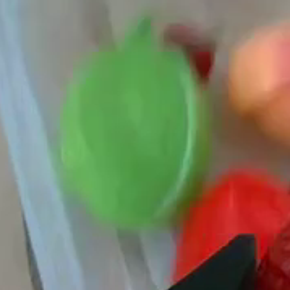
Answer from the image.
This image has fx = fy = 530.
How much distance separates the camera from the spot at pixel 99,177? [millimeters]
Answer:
I'd say 164 millimeters.
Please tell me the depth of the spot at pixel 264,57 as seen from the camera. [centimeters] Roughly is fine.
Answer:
Roughly 19 centimeters.
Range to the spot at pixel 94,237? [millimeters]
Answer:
Its depth is about 200 millimeters.
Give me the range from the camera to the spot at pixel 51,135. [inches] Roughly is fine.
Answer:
Maybe 8 inches.
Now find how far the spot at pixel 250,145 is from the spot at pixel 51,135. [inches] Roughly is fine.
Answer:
Approximately 3 inches.
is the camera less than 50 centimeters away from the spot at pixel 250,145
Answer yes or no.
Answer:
yes
